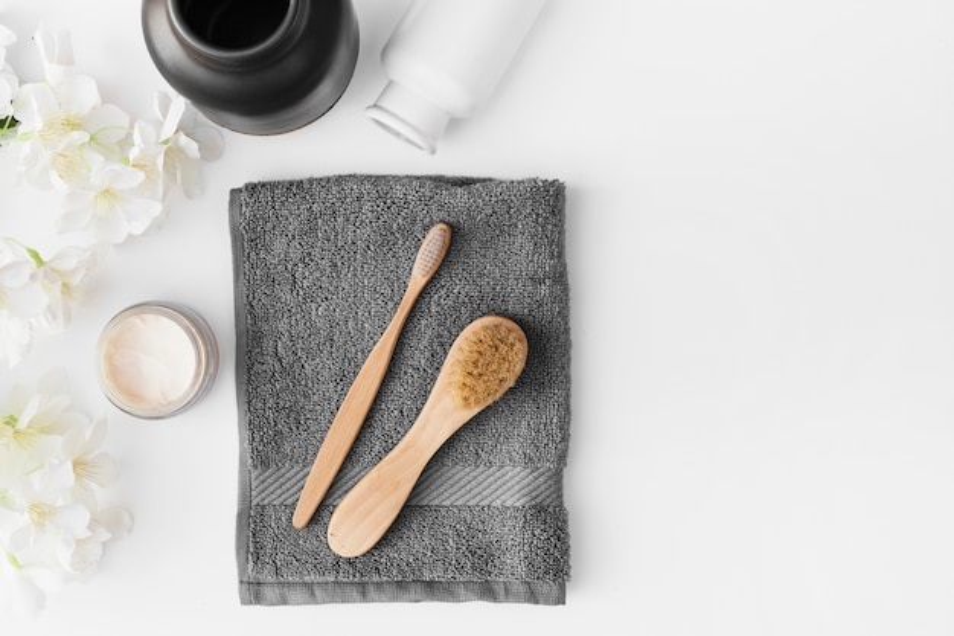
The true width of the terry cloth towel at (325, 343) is 0.18 m.
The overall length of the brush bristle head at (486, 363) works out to 0.05 m.
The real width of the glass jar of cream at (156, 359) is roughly 0.07 m.
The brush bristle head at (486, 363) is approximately 0.04 m in width.
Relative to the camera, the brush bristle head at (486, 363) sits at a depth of 0.73 m.
